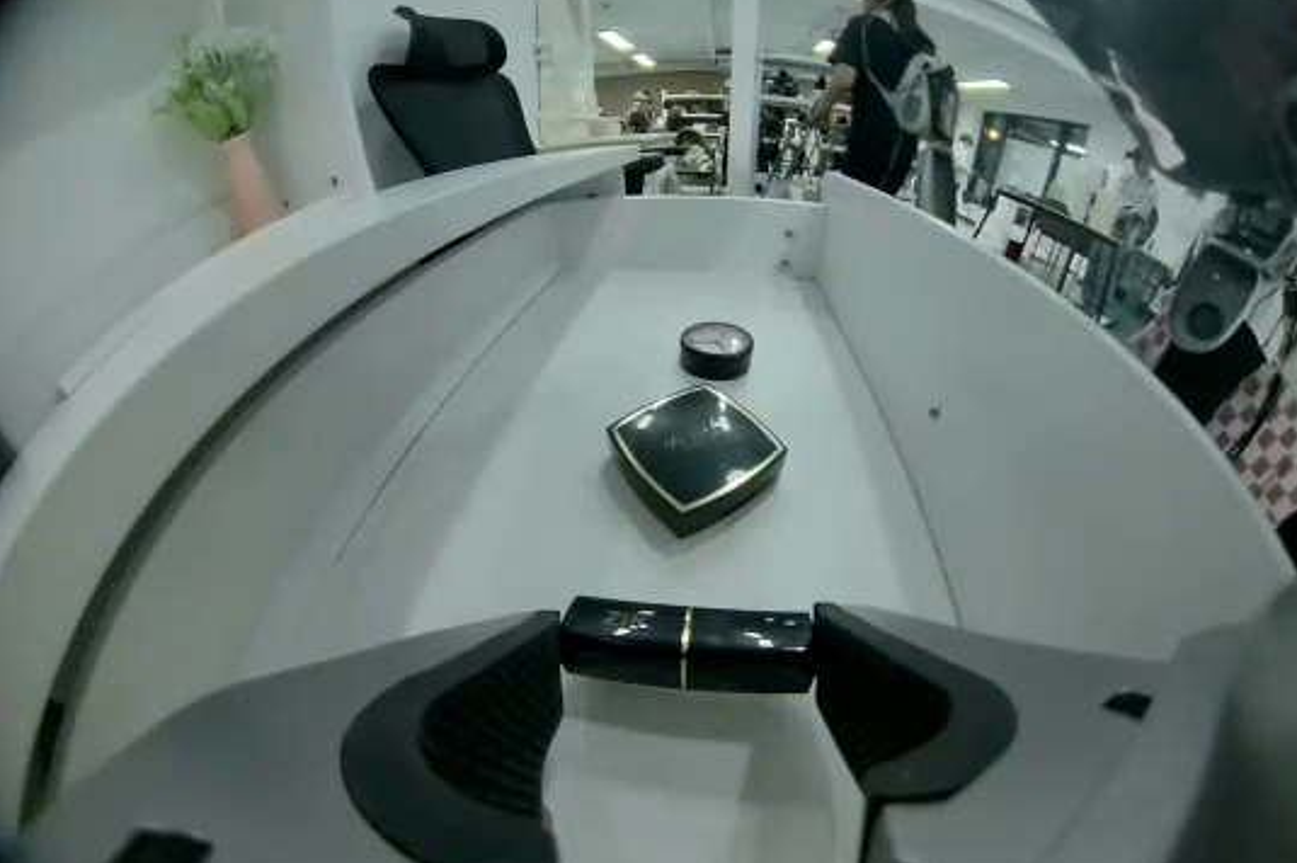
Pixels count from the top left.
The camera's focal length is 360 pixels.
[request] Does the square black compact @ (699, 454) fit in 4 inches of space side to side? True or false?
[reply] True
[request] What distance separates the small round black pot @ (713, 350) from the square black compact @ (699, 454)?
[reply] 3.7 inches
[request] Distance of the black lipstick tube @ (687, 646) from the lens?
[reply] 3.8 inches
